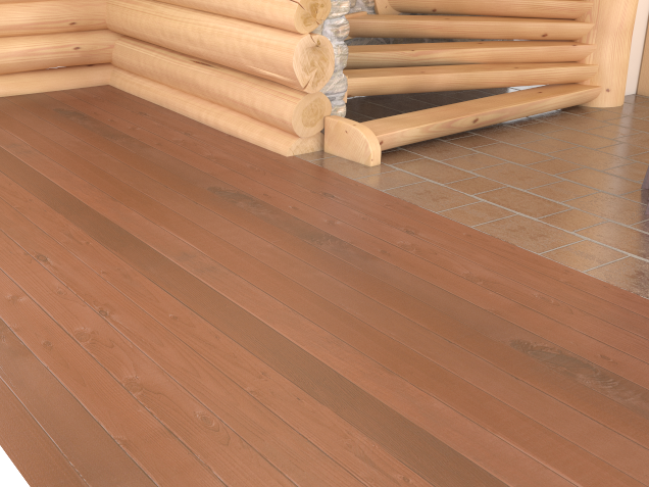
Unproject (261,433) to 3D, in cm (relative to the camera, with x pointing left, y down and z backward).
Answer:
(23, 70, -332)

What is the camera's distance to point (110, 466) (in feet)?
10.2

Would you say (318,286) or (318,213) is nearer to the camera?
(318,286)

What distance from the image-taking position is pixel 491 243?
5183mm

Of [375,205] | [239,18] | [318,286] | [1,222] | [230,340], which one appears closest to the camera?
[230,340]

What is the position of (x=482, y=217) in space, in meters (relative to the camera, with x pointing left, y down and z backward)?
(-0.97, -0.16, -5.58)

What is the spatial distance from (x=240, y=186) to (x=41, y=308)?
2.08 meters

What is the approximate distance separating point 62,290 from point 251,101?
3.00m

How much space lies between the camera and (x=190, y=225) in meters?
5.34

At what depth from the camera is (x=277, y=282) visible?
460cm

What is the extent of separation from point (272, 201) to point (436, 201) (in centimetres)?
105

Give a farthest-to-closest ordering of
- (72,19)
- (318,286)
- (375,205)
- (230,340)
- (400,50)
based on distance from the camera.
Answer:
(72,19) > (400,50) > (375,205) > (318,286) > (230,340)

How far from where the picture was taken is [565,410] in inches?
139

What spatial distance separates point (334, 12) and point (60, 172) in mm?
2261

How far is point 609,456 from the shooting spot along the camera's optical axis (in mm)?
3245

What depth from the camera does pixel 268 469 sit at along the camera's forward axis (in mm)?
3118

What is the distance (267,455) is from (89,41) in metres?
6.47

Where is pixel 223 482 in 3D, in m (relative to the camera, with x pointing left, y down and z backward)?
(0.34, 0.81, -3.04)

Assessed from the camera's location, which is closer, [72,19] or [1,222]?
[1,222]

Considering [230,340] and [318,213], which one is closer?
[230,340]

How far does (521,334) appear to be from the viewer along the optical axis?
4.13 meters

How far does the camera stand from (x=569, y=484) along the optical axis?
3086 millimetres

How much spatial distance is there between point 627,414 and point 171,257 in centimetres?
248
